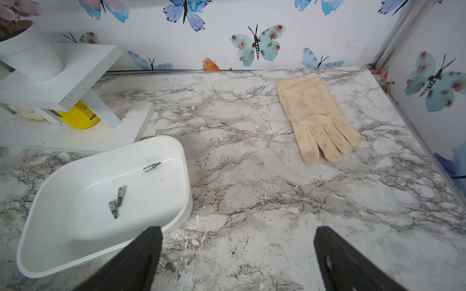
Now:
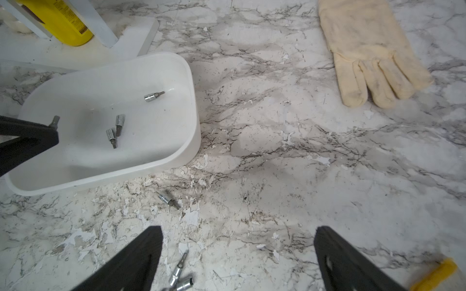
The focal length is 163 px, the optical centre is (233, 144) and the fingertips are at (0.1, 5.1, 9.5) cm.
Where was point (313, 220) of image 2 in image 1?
[292, 266]
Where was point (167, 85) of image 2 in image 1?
[163, 157]
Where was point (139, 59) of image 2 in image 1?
[140, 143]
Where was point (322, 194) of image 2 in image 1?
[297, 241]
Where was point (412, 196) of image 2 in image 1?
[365, 233]
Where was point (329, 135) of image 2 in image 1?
[296, 188]
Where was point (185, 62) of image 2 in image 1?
[177, 140]
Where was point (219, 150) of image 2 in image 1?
[208, 210]
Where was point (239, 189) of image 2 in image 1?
[227, 245]
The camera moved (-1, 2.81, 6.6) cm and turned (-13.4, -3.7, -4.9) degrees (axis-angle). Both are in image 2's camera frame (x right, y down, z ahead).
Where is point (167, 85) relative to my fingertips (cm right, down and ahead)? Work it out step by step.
In image 1: (163, 157)
Lens distortion: small, but non-square pixels can throw off triangulation
Depth by eye ≈ 28.7 cm
Right of the camera ≈ -11.7 cm
Down from the camera ≈ -9.6 cm
Offset = (right, down, depth) - fingertips = (-11.7, -9.6, 28.7) - (0.1, 5.1, 9.5) = (-11.8, -14.7, 19.2) cm
Between the fingers? no
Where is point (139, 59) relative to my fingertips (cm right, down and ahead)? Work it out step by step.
In image 1: (140, 143)
Lens distortion: small, but non-square pixels can throw off triangulation
Depth by eye ≈ 24.1 cm
Right of the camera ≈ -14.0 cm
Down from the camera ≈ -11.7 cm
Offset = (right, down, depth) - fingertips = (-14.0, -11.7, 24.1) - (0.1, 5.1, 9.5) = (-14.1, -16.8, 14.6) cm
Between the fingers? no
